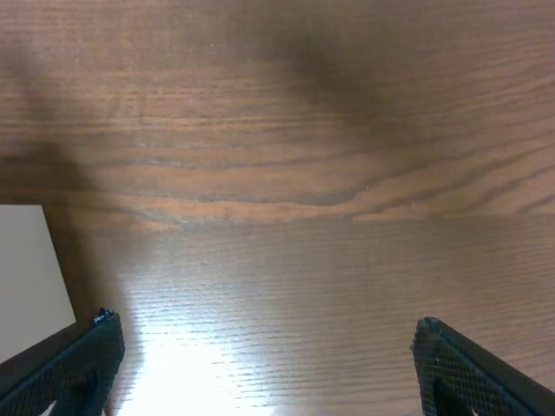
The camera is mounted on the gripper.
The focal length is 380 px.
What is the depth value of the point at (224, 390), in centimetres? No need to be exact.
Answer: 30 centimetres
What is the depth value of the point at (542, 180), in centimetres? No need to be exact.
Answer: 33 centimetres
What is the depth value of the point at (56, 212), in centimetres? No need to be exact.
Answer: 29 centimetres
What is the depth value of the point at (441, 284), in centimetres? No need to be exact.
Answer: 32 centimetres
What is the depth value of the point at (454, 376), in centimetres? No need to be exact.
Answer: 8 centimetres
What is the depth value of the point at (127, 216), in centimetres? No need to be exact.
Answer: 29 centimetres
